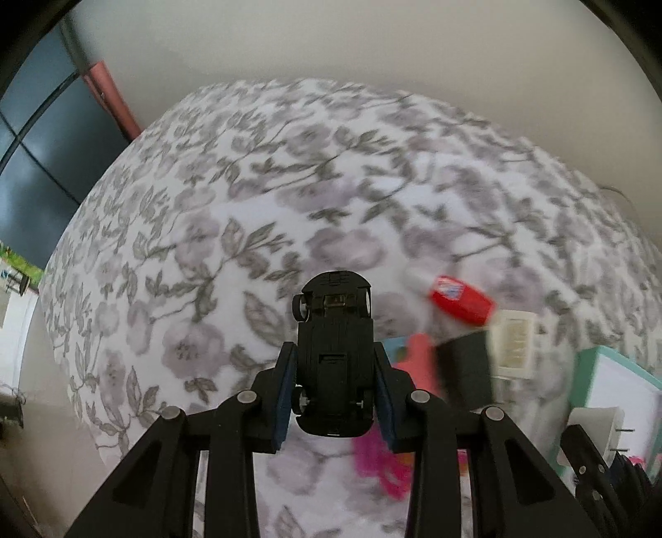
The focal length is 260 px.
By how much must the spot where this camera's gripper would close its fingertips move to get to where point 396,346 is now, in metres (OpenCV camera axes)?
(0.046, 0.008, 0.036)

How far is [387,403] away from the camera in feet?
0.251

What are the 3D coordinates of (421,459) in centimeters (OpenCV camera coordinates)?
(2.3, 4.5, 5.1)

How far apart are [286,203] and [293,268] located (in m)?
0.068

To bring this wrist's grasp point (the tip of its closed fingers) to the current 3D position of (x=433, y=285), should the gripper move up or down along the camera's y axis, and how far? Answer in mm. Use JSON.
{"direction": "up", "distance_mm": 34}

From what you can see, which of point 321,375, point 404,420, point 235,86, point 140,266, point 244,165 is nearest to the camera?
point 404,420

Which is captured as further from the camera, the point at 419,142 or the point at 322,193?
the point at 419,142

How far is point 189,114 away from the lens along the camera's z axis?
1.326 ft

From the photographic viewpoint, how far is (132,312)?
0.736ft

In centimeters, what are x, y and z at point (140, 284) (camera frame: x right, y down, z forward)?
(-22.0, 0.1, 23.7)

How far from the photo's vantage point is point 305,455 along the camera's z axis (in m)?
0.159

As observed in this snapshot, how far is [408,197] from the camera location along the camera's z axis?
22.9cm

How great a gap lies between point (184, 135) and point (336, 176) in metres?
0.342

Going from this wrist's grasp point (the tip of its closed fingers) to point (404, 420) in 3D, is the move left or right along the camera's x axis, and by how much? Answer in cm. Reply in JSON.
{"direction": "right", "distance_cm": 2.3}

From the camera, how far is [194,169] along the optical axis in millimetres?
305

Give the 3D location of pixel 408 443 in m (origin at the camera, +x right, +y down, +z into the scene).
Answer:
(0.023, 0.047, 0.062)

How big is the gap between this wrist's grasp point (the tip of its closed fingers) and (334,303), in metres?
0.031

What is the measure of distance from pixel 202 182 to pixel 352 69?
13.45 inches

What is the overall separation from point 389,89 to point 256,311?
0.406 meters

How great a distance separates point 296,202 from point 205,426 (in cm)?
21.2

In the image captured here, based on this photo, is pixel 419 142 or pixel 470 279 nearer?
pixel 470 279

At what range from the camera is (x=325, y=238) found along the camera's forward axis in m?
0.226

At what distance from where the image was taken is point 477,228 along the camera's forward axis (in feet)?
0.685

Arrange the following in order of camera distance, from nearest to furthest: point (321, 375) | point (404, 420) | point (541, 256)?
1. point (404, 420)
2. point (321, 375)
3. point (541, 256)

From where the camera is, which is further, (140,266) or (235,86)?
(235,86)

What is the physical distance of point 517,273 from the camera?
185 millimetres

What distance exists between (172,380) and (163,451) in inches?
7.09
